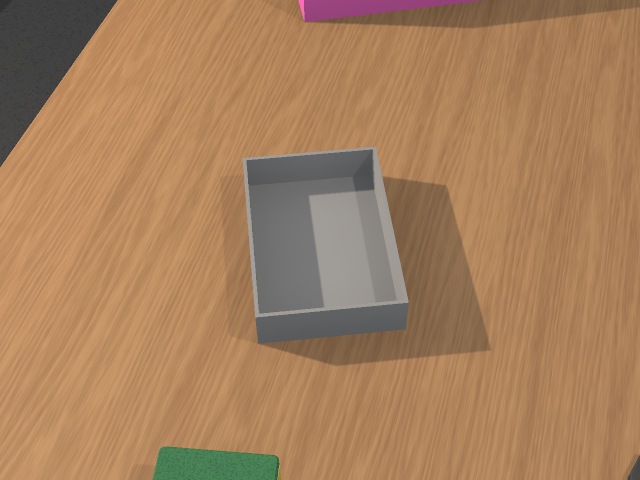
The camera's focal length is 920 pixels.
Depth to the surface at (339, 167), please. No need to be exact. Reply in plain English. The surface at (339, 167) is at a depth of 0.65 m.
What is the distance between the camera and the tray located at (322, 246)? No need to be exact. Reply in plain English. The depth at the tray located at (322, 246) is 0.62 m.
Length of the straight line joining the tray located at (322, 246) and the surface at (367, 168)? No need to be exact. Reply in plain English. From the tray located at (322, 246) to the surface at (367, 168) it is 0.07 m.
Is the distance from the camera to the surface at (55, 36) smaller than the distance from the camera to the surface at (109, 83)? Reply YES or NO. NO
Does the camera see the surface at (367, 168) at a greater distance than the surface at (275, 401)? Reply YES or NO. YES
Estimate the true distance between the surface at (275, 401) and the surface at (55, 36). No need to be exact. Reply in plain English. Going straight from the surface at (275, 401) to the surface at (55, 36) covers 1.94 m.
